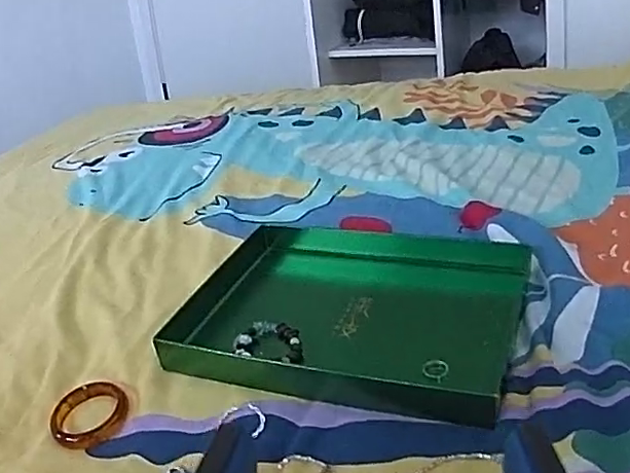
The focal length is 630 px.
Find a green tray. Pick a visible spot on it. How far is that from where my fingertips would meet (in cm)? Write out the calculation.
Where the fingertips would meet: pixel (385, 443), depth: about 12.9 cm
Green tray: pixel (380, 307), depth: about 59.9 cm
Forward = object depth - fingertip depth = 59.9 - 12.9 = 47.0 cm
Right of the fingertips: about -0.1 cm
Down from the fingertips: about 0.0 cm
Straight-line distance = sqrt(forward^2 + right^2 + down^2) = sqrt(47.0^2 + (-0.1)^2 + 0.0^2) = 47.0 cm
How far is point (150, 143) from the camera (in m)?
1.162
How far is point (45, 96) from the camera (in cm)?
220.7
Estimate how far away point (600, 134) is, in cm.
95.7
